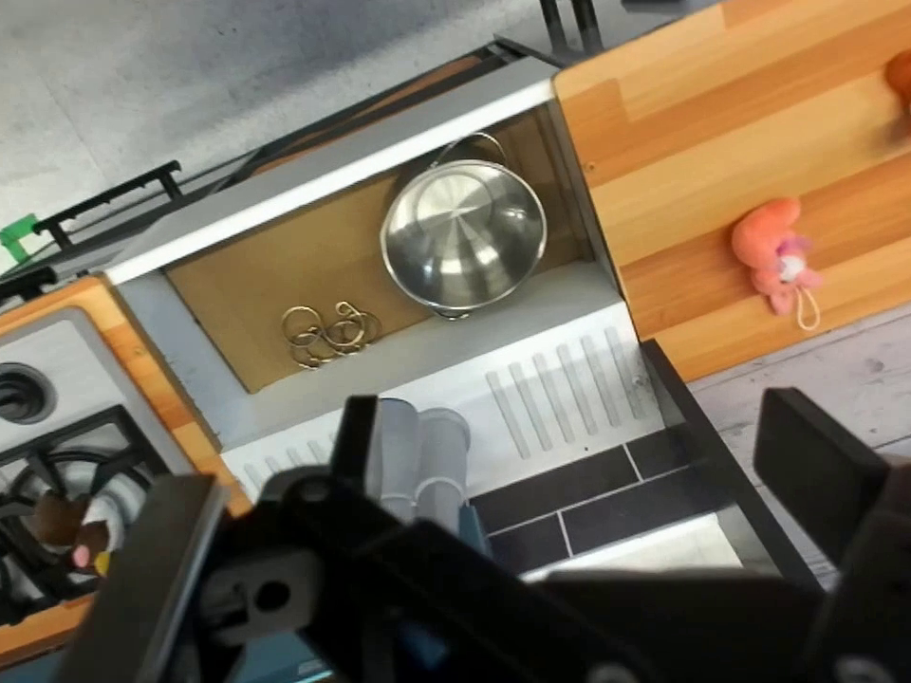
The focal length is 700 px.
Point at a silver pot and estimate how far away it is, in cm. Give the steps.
Pixel: (464, 238)
Edge pixels: (405, 293), (520, 178)
Apparent span = √((520 - 405)² + (293 - 178)²) = 163 px
Actual span ≈ 11.8 cm
Distance from the camera = focal length · actual span / apparent span = 700 · 11.8 / 163 = 50.7 cm
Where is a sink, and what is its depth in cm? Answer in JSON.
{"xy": [381, 380], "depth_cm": 53.1}
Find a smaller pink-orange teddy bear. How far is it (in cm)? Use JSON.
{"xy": [768, 238], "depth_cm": 44.6}
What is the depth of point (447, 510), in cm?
46.7
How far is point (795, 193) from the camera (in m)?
0.454
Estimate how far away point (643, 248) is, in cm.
46.9
